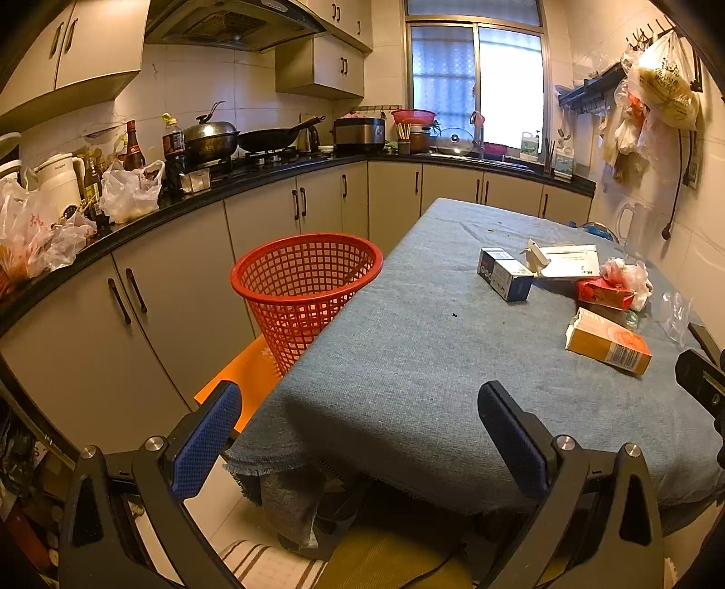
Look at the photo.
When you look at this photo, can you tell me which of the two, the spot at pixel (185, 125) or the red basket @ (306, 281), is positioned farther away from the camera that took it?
the spot at pixel (185, 125)
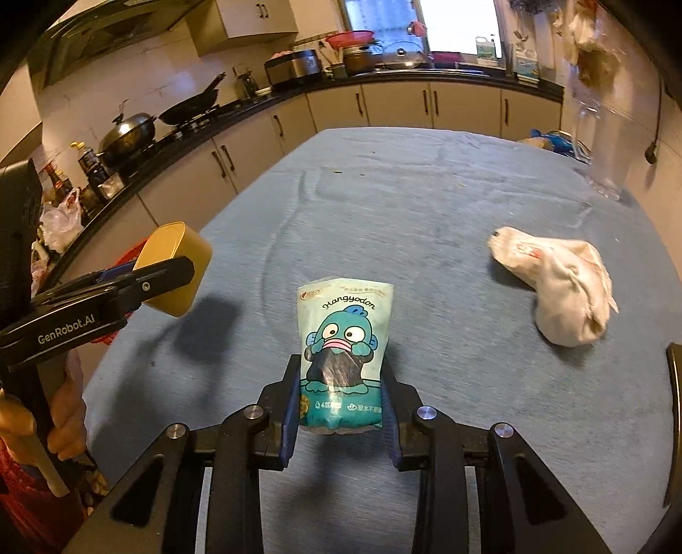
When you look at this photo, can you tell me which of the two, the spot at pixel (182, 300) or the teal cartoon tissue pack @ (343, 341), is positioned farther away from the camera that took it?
the spot at pixel (182, 300)
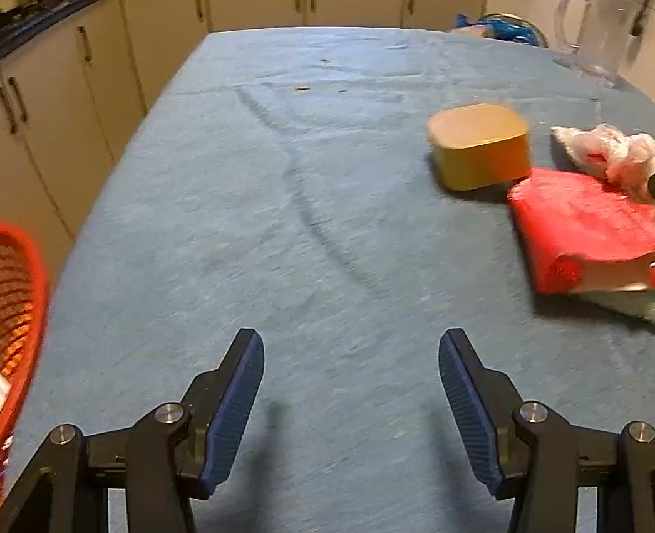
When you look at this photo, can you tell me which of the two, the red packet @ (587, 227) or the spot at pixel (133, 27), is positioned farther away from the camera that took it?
the spot at pixel (133, 27)
